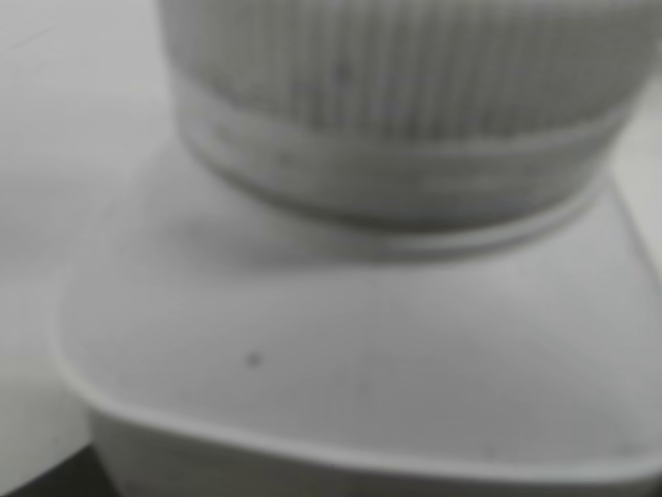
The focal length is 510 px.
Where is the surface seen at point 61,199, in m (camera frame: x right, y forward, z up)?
(-0.096, 0.182, 0.011)

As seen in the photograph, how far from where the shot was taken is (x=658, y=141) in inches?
9.43

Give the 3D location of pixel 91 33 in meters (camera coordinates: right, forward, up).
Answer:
(-0.135, 0.290, 0.112)

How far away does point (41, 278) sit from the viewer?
154 mm

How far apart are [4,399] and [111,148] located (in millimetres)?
114

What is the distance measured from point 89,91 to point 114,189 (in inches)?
3.13

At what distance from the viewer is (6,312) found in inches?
5.58

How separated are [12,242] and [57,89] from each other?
0.107 metres

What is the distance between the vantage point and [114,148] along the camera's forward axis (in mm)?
208

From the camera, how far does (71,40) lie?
281 mm

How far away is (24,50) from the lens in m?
0.269

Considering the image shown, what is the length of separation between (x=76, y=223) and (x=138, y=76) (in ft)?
0.366

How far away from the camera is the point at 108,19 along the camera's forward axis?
30.7cm

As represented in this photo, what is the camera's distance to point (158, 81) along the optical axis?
25.4cm

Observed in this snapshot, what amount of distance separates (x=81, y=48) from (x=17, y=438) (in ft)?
0.738

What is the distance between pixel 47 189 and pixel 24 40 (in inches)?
5.56

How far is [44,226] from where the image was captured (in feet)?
0.563

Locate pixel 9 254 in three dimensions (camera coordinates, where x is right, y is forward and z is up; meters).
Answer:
(-0.100, 0.160, -0.007)
